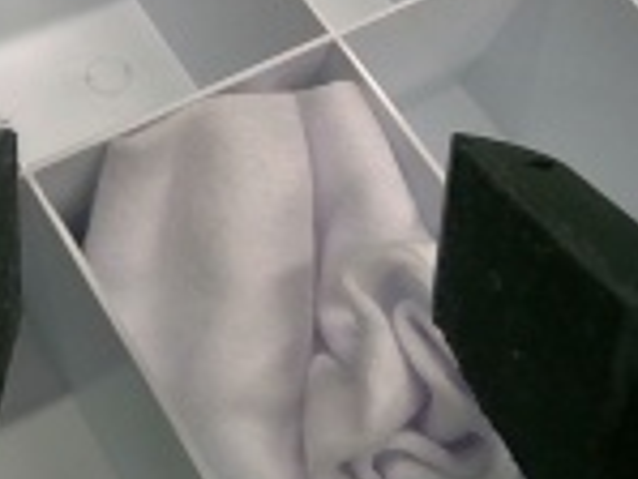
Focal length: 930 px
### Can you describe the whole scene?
The camera looks down into a light grey or white container split into compartments by thin dividers. A pale greyish-lilac fabric fills the middle compartment, smooth on the left and bunched up toward the lower right. Black gripper fingers show at the left and right edges, and the other visible compartments look empty.

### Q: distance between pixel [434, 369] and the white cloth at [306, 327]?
1.2in

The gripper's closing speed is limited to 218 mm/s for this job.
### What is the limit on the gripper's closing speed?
218 mm/s

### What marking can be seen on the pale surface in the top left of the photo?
There is a faint circular outline on it.

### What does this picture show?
A pale, folded and partly crumpled cloth sits in a compartment of a divided container, with dark gripper fingers at the edges of the view.

